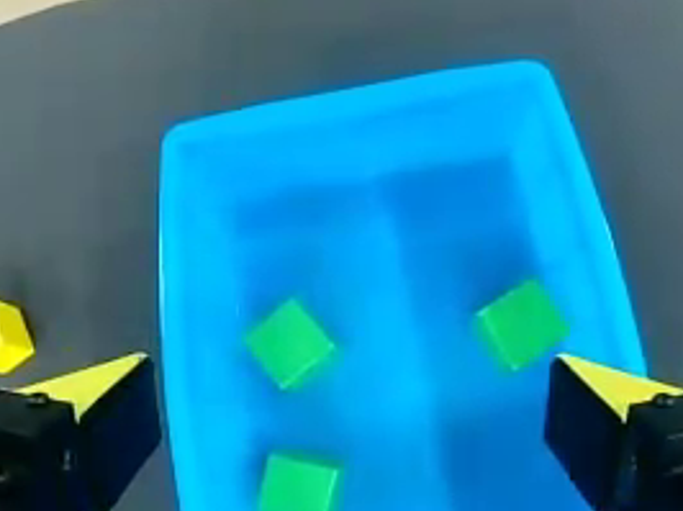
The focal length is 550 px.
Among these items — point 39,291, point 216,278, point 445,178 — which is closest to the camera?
point 216,278

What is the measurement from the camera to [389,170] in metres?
0.265

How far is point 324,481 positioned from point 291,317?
7.1 centimetres

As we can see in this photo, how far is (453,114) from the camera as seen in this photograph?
8.73 inches

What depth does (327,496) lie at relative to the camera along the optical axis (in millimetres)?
208

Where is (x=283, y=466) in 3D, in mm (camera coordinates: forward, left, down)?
(213, 24, 88)

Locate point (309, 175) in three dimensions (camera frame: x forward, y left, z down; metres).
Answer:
(0.260, 0.016, -0.038)

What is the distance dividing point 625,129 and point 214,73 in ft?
0.810

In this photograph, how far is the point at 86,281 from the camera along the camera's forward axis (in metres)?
0.289

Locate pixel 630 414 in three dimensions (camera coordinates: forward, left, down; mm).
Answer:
(78, -46, 28)

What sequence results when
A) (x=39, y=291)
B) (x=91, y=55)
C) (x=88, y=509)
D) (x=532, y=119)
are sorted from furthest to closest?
(x=91, y=55) > (x=39, y=291) > (x=532, y=119) > (x=88, y=509)

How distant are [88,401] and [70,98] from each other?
31.1cm

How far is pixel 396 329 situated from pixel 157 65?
8.91 inches

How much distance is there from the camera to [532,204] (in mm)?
247

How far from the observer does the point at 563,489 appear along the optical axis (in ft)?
0.723

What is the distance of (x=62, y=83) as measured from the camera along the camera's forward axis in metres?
0.336

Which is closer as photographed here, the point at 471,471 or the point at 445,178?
the point at 471,471

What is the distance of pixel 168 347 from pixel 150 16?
258 mm

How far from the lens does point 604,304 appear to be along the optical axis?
0.182 metres

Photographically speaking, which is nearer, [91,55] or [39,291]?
[39,291]

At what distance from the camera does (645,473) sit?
7.1 cm

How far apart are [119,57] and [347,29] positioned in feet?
0.523
